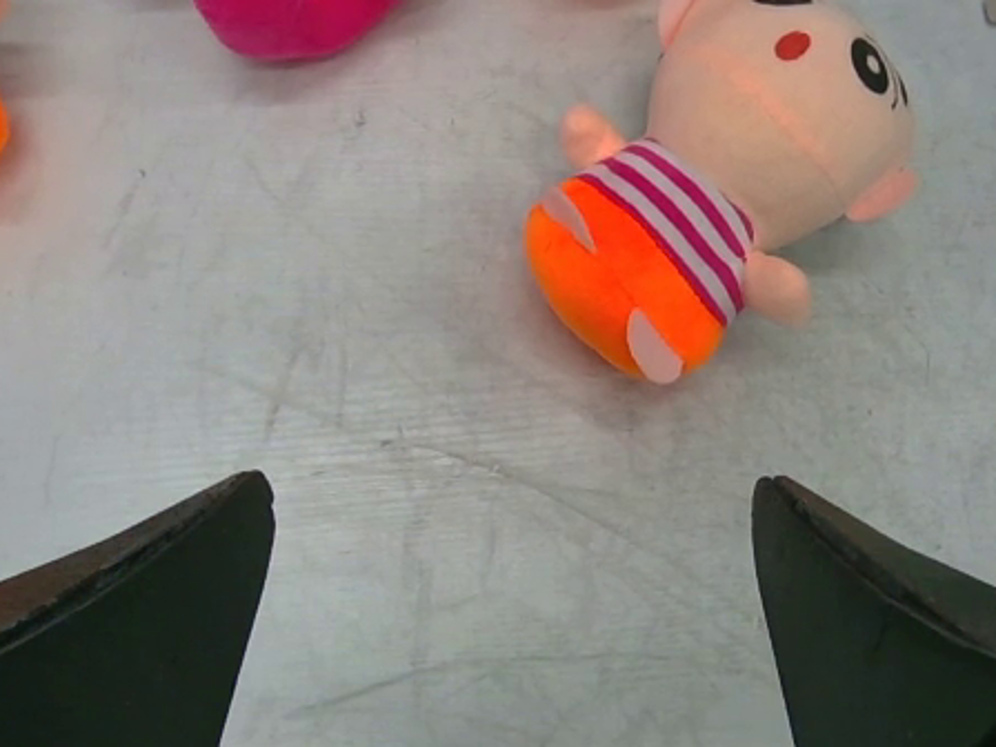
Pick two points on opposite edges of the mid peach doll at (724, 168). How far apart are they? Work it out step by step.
True size ≈ 15.6 cm
Edges: (581, 339), (853, 16)
Apparent size = √((853 - 581)² + (339 - 16)²) = 422 px
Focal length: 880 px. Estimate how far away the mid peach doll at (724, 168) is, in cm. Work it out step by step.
Depth = focal length × true size / apparent size = 880 × 15.6 / 422 = 32.5 cm
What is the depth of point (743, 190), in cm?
32.5
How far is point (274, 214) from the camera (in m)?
0.376
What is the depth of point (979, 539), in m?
0.383
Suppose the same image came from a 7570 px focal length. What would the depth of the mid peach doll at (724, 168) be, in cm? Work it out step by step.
Depth = focal length × true size / apparent size = 7570 × 15.6 / 422 = 279.8 cm
